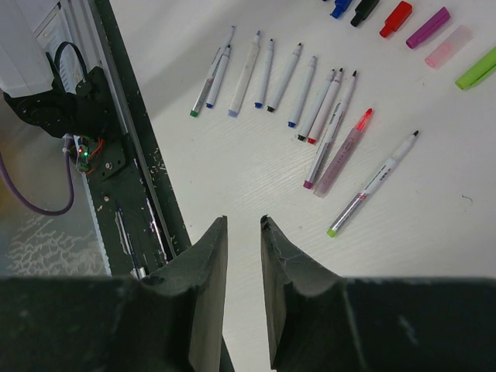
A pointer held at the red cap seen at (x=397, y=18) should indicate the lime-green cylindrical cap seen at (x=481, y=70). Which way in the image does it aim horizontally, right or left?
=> Right
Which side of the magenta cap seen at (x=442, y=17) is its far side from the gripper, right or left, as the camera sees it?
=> Right
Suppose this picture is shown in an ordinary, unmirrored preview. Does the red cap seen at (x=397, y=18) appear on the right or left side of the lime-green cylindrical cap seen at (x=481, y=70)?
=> Left
